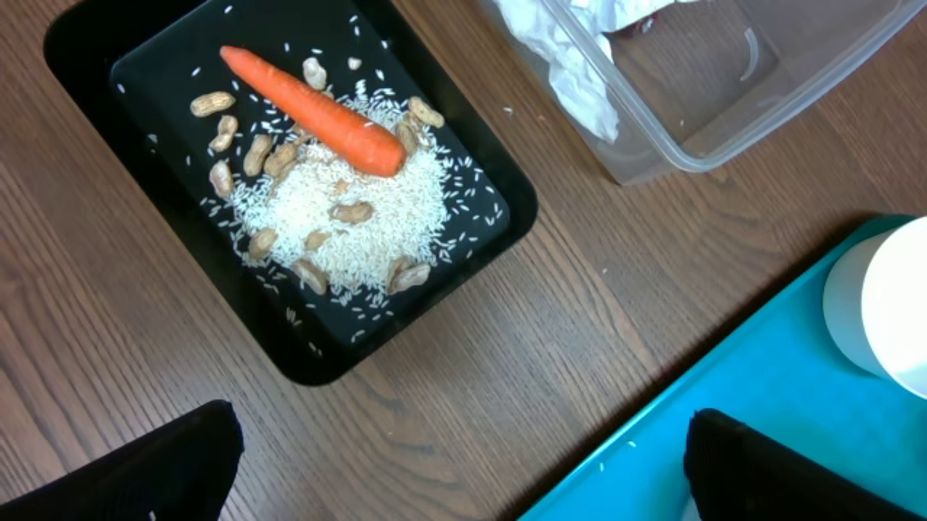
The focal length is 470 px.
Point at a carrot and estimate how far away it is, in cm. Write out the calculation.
Location: (312, 109)
Opposite edges: (238, 47), (397, 169)
Apparent size = sqrt((397 - 238)**2 + (169 - 47)**2) = 200 px
True size ~ 12.9 cm
Distance = focal length * true size / apparent size = 470 * 12.9 / 200 = 30.3 cm
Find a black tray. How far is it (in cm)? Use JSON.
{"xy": [464, 246], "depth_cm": 32.0}
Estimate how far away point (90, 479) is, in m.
0.062
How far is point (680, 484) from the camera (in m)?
0.321
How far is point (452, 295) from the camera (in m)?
0.321
